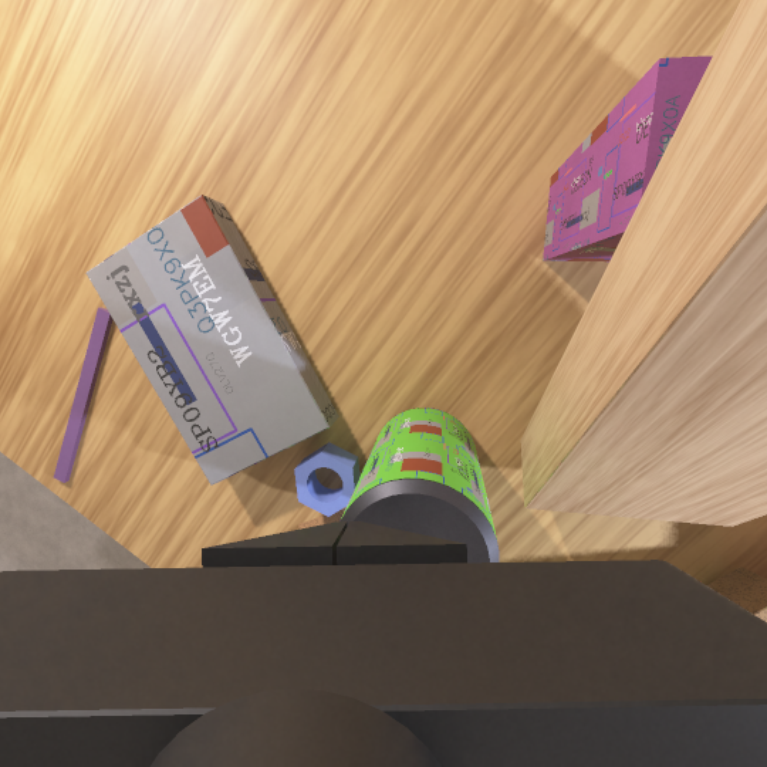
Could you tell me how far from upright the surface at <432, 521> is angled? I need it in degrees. 90
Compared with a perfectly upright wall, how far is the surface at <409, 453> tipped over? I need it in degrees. 0
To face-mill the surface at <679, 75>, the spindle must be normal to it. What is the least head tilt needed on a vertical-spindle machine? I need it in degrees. 0
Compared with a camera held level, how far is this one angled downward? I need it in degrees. 77
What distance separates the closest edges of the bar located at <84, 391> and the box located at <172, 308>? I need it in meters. 0.016
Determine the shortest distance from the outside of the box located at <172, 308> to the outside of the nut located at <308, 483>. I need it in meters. 0.013
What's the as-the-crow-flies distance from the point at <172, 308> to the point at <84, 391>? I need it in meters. 0.109
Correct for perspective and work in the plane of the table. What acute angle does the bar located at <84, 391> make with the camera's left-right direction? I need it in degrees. 67
